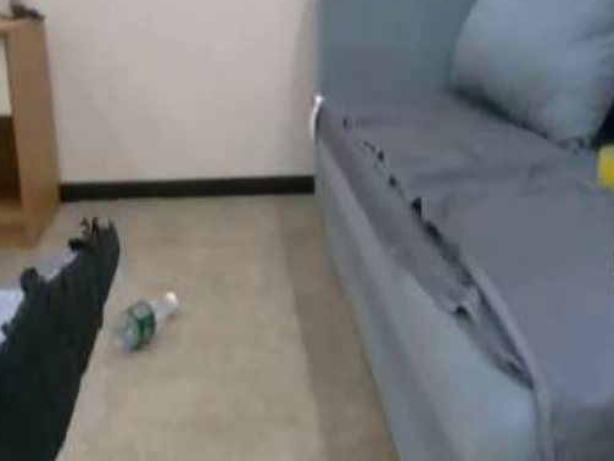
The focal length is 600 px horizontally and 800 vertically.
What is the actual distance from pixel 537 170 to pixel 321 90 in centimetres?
82.9

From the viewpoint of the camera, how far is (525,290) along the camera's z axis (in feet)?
2.12

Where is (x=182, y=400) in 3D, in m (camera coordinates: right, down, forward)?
(-0.225, 0.230, 1.068)

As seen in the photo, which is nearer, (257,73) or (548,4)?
(548,4)

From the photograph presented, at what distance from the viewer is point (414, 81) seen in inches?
68.70

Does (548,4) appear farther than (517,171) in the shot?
Yes

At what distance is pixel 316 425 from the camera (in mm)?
1024

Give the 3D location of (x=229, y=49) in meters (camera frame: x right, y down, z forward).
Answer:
(-0.240, -0.423, 1.858)

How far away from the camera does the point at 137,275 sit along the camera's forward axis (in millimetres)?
1478

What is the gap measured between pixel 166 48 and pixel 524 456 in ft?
5.15

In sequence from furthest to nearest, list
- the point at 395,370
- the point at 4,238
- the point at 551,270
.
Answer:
the point at 4,238
the point at 395,370
the point at 551,270

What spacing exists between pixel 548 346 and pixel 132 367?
2.736 feet

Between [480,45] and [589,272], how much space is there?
92.3 cm

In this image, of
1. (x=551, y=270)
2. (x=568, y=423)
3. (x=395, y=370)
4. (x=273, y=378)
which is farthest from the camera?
(x=273, y=378)

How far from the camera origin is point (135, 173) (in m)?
1.91

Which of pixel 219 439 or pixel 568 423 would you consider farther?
pixel 219 439

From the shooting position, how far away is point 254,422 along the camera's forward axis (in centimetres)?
102.1

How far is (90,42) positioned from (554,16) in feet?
4.27

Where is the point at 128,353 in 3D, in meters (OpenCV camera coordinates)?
(-0.358, 0.185, 1.191)

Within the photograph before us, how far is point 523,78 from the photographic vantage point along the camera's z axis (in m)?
1.30

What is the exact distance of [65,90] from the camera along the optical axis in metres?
1.82

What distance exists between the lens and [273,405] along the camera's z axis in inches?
42.00

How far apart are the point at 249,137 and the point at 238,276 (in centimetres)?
54.0
